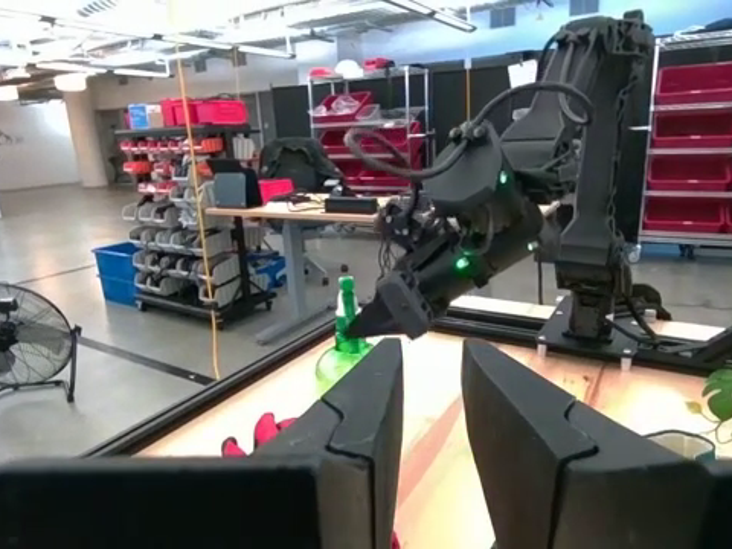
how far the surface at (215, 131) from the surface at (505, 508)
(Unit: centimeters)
307.7
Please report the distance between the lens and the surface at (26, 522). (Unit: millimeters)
38
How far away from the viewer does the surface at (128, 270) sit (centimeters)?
349.4
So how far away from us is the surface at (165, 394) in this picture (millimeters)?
2410
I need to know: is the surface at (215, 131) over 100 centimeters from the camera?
Yes.
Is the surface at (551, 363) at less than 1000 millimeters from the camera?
Yes.
